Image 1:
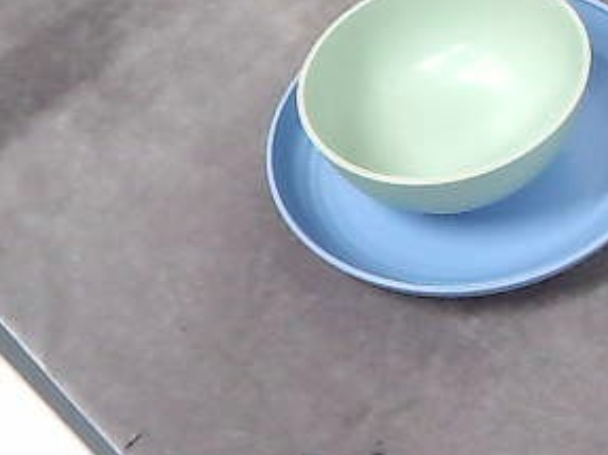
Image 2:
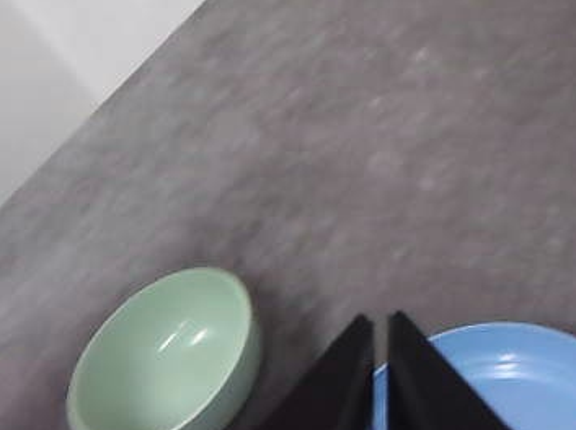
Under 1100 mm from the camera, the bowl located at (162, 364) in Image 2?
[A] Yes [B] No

[A] Yes

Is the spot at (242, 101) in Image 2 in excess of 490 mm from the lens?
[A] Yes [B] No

[A] Yes

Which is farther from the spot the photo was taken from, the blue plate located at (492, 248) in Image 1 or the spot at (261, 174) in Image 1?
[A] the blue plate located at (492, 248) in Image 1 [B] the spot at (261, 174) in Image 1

[B] the spot at (261, 174) in Image 1

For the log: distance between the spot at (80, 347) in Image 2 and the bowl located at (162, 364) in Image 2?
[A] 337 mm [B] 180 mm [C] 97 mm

[C] 97 mm

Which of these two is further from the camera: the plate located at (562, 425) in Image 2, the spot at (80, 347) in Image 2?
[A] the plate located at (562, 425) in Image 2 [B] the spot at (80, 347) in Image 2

[B] the spot at (80, 347) in Image 2

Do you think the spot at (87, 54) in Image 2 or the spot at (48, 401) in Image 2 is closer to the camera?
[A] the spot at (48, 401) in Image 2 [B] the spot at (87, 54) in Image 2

[A] the spot at (48, 401) in Image 2

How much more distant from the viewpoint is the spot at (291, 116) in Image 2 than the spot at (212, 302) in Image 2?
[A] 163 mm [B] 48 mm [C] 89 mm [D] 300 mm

[A] 163 mm

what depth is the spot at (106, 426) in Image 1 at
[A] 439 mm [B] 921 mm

[A] 439 mm

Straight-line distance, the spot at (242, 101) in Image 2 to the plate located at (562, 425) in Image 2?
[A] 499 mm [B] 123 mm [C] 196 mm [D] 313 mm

[A] 499 mm

